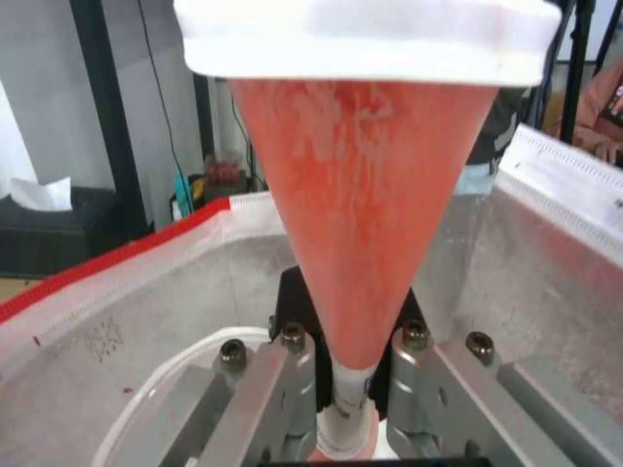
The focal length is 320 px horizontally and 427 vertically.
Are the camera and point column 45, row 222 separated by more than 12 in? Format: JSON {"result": true}
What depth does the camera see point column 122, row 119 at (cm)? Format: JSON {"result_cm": 72.0}
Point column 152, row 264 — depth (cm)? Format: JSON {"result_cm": 19.7}
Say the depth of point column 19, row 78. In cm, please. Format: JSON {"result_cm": 60.0}
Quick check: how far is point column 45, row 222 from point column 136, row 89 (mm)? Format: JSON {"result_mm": 416}
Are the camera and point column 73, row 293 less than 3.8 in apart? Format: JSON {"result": false}
